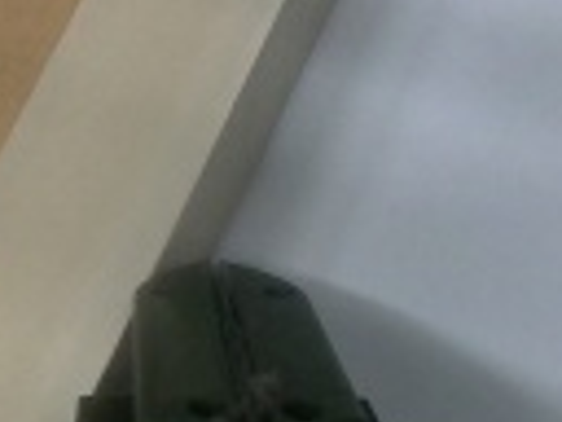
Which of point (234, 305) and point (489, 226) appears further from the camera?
point (489, 226)

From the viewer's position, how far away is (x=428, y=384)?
14.4 cm

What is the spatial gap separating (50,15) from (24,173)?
1.54 inches

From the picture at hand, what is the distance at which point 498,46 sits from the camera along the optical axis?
0.160 metres

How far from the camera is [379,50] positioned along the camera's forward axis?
15.9 cm

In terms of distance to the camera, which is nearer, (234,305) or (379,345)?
(234,305)

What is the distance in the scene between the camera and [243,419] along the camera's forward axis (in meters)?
0.079

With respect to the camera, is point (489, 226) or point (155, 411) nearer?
point (155, 411)

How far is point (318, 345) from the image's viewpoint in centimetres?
9.1

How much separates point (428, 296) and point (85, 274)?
0.175ft

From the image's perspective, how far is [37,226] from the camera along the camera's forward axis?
13.0 cm

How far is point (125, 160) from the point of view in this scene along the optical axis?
13.0 centimetres

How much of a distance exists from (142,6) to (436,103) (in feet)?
0.161

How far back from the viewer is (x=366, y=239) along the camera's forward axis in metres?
0.151

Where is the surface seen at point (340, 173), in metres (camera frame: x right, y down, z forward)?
(0.008, -0.005, 0.151)

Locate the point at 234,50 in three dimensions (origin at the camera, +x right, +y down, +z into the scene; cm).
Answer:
(-0.7, -2.1, 13.0)

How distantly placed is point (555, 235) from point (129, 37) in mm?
69

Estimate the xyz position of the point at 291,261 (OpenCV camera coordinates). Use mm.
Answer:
(1, 8, 147)

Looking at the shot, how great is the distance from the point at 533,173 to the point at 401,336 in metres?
0.032

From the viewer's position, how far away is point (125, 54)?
0.455 feet

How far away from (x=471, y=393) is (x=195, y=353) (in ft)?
0.216
